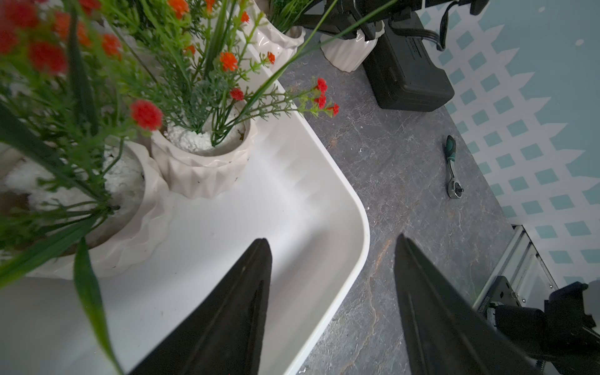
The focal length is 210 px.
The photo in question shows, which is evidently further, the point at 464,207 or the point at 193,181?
the point at 464,207

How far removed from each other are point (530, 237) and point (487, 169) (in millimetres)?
184

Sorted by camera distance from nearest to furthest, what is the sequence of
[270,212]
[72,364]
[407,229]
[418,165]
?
[72,364]
[270,212]
[407,229]
[418,165]

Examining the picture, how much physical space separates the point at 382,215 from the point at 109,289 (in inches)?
13.04

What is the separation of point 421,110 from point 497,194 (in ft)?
1.003

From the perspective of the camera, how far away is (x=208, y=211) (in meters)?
0.219

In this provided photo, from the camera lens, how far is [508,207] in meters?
0.536

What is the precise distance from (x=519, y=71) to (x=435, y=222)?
1.259ft

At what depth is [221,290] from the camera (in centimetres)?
6.4

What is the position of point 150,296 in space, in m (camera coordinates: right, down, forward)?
(-0.122, 0.088, 0.168)

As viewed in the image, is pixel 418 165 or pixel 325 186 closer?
pixel 325 186

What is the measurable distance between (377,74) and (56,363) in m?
0.515

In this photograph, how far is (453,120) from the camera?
57.0cm

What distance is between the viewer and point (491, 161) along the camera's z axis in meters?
0.534

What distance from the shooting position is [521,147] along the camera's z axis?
49.0 centimetres

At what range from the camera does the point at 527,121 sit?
476 mm

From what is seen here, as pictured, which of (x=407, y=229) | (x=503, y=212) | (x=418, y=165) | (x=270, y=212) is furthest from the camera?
(x=503, y=212)

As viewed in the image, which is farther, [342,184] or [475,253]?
[475,253]

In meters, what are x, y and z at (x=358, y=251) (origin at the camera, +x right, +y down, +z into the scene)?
(0.055, 0.063, 0.201)

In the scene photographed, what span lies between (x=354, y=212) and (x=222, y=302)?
17.0 cm

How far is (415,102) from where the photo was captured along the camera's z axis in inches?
17.53

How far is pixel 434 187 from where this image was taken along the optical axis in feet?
1.407

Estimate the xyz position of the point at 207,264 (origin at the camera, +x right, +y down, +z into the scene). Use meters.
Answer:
(-0.089, 0.075, 0.199)
